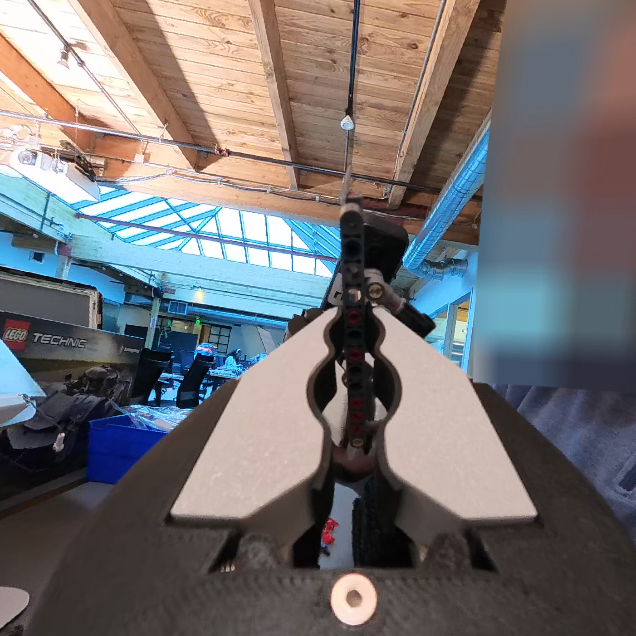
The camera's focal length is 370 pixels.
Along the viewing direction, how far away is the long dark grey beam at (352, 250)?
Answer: 0.4 feet.
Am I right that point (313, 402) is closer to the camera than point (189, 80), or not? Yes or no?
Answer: Yes.
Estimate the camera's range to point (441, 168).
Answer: 13.3 feet.
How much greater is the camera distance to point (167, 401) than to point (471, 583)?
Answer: 11.6 feet.
